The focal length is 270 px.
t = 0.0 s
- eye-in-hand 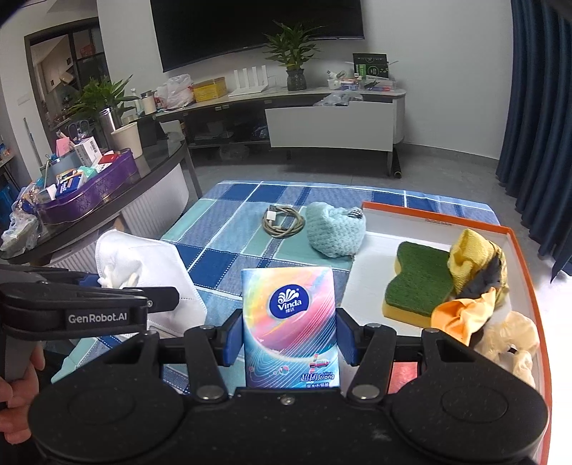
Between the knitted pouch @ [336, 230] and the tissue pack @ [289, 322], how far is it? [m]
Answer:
0.212
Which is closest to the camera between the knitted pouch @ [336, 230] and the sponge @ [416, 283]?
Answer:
sponge
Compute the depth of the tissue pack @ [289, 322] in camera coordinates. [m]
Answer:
0.127
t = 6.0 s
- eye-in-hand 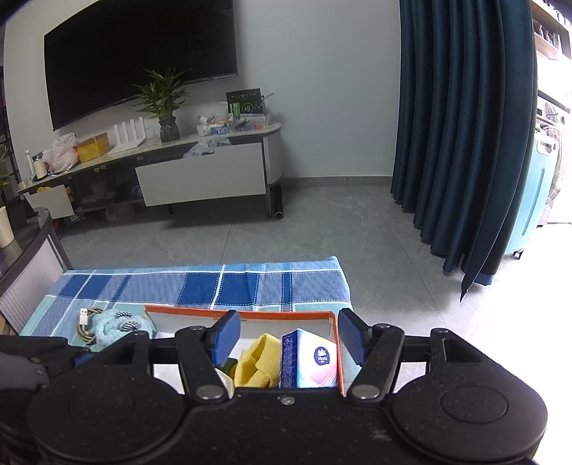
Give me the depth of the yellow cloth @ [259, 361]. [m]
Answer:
0.222
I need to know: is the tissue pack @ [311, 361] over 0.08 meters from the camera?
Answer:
yep
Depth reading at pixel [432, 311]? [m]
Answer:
0.798
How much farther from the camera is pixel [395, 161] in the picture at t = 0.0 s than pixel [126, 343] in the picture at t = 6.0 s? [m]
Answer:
1.300
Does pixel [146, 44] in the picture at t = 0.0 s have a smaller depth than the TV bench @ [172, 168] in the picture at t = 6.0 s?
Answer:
nope
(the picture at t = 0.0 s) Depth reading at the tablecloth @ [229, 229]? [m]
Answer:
0.434
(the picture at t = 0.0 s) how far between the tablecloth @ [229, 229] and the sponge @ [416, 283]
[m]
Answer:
0.300
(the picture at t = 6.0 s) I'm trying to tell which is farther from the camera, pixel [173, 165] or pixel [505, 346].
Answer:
pixel [173, 165]
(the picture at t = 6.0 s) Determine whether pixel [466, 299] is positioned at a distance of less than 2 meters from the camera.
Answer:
yep
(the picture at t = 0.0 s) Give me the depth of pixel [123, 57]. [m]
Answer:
1.484
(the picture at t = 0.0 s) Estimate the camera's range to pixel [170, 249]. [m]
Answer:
0.228
